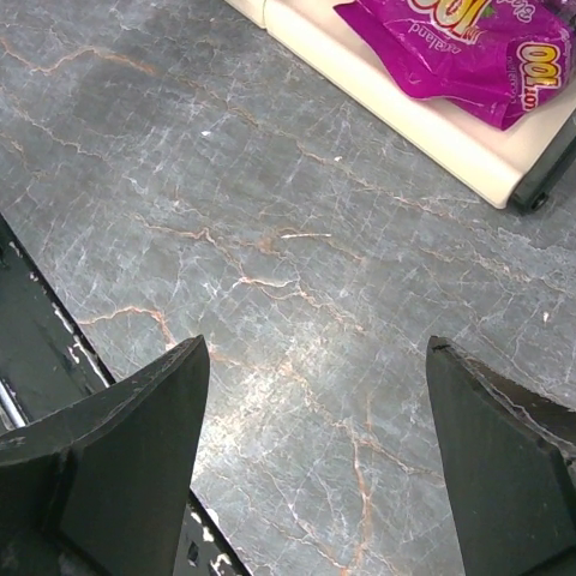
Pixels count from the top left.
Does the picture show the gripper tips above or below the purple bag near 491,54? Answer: In the picture, the gripper tips are below the purple bag near 491,54.
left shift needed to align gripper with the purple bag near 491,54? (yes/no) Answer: no
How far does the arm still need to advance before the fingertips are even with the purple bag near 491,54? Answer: Close to 198 mm.
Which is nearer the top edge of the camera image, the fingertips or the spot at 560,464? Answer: The fingertips are nearer the top of the camera image than the spot at 560,464.
